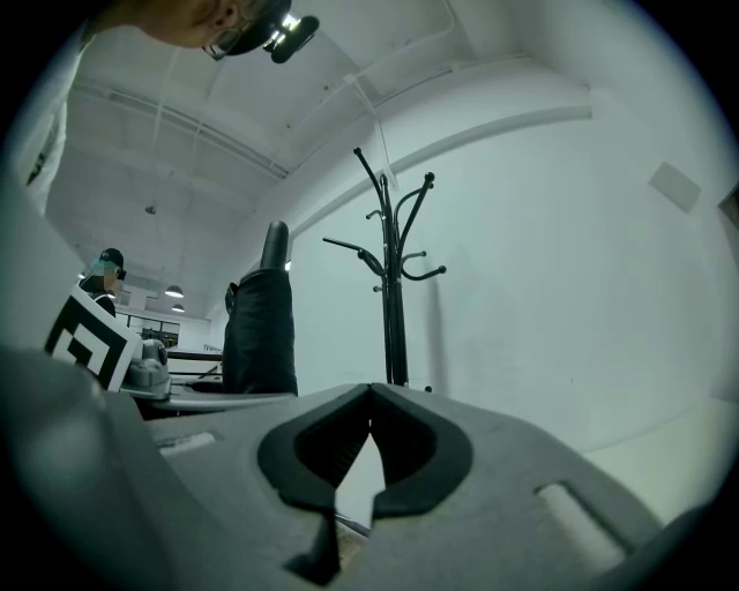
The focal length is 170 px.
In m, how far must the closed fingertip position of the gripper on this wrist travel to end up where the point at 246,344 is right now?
0.097

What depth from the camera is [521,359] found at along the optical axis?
436 millimetres

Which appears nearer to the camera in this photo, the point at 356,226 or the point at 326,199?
the point at 356,226

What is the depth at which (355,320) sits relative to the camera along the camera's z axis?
888mm

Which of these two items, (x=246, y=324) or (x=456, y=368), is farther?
(x=456, y=368)

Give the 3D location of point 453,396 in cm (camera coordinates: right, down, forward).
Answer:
(29.6, 36.5, 53.8)

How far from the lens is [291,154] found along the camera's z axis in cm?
190.8

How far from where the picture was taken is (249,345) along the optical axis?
12.3 centimetres

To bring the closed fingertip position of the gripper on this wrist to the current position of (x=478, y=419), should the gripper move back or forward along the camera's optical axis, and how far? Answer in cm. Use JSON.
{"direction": "back", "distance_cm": 4.8}

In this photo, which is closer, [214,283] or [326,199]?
[326,199]

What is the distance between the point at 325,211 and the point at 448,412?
4.886ft

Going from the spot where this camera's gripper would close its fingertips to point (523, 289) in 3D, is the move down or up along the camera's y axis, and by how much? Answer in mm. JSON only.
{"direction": "up", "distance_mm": 71}

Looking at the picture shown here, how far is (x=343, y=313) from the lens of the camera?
952 mm

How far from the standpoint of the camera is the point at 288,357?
0.467ft

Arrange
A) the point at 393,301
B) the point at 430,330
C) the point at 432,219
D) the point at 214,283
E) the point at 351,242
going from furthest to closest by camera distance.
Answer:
the point at 214,283, the point at 351,242, the point at 432,219, the point at 430,330, the point at 393,301

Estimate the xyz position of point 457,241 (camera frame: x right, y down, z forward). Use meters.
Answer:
(0.358, -0.216, 0.655)

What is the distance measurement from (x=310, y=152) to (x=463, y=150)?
2.111 meters

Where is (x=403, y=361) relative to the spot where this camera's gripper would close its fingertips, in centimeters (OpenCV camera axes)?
(8.3, 10.0, 27.1)

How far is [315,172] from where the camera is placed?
1630 mm

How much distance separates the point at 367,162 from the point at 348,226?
0.534m

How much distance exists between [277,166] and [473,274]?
113.80 inches

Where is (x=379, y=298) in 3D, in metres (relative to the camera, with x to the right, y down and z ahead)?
(0.043, 0.018, 0.827)

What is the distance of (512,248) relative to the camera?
0.521 metres

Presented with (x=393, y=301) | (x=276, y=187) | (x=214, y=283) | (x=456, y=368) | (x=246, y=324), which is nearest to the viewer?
(x=246, y=324)

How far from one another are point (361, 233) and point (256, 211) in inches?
125.06

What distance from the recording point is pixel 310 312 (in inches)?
45.16

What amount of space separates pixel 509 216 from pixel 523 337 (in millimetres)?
456
